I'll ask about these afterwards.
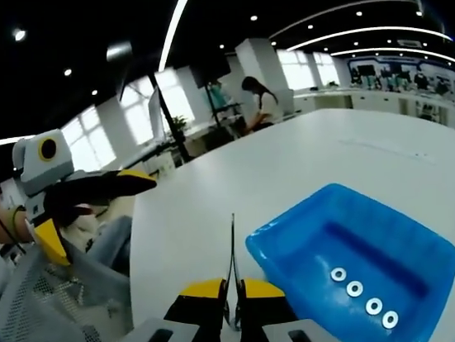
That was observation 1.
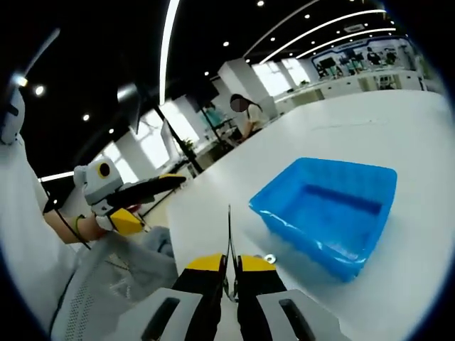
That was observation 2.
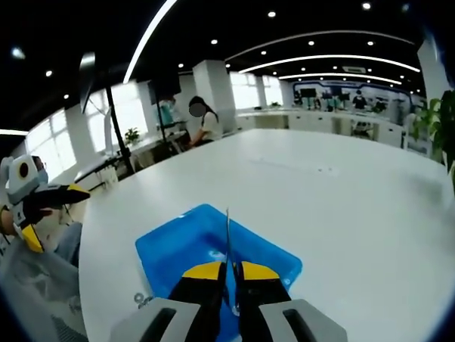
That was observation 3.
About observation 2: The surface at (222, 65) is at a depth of 3454 mm.
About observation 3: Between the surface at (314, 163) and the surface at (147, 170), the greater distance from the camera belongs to the surface at (147, 170).
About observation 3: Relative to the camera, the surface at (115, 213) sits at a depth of 351 mm.
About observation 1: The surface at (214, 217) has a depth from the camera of 286 mm.
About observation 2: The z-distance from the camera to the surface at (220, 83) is 4177 mm.
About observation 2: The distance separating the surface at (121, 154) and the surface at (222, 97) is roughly 3606 mm.
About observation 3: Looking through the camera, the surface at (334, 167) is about 380 mm away.
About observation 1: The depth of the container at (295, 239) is 160 mm.
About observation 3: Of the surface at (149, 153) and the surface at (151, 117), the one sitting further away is the surface at (151, 117).
